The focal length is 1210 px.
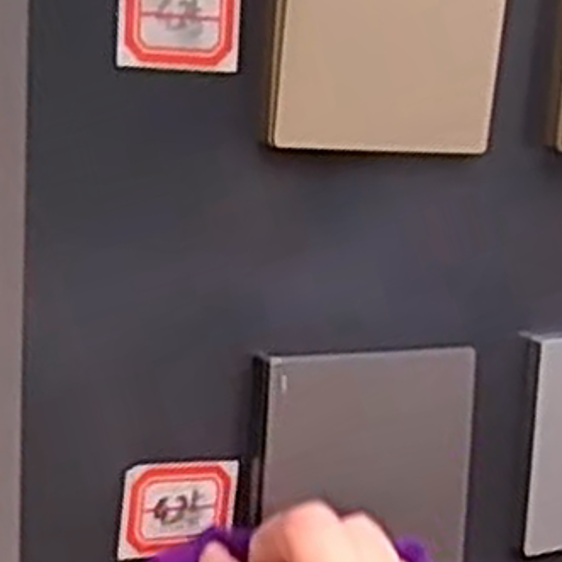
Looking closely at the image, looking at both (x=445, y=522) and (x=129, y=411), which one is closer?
(x=129, y=411)

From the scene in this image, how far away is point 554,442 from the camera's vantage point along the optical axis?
46.1 centimetres

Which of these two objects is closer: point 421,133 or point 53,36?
point 53,36

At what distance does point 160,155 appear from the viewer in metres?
0.375

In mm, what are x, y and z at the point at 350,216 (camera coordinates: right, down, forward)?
(23, -22, 406)

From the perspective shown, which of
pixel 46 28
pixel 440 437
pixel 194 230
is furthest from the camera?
pixel 440 437

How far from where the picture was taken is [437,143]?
1.336ft

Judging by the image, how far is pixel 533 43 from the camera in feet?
1.466

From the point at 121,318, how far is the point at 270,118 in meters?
0.079

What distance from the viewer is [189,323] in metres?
0.392

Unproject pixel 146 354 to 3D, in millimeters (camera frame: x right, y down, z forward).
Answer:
(-43, 23, 386)

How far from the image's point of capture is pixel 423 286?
42.3 centimetres

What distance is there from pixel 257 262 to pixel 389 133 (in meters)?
0.061

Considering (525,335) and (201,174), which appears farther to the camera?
(525,335)

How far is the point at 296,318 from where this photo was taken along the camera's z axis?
406 mm

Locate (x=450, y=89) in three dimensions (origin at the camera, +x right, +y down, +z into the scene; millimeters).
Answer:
(57, -65, 405)

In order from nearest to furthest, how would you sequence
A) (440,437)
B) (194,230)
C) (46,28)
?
(46,28) → (194,230) → (440,437)

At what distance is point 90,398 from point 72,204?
6.1cm

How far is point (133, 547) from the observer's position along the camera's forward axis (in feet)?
1.287

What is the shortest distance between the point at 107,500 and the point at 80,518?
0.034 feet

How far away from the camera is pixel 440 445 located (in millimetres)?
442

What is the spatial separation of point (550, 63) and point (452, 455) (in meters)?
0.148

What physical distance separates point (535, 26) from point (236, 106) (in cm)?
13.2
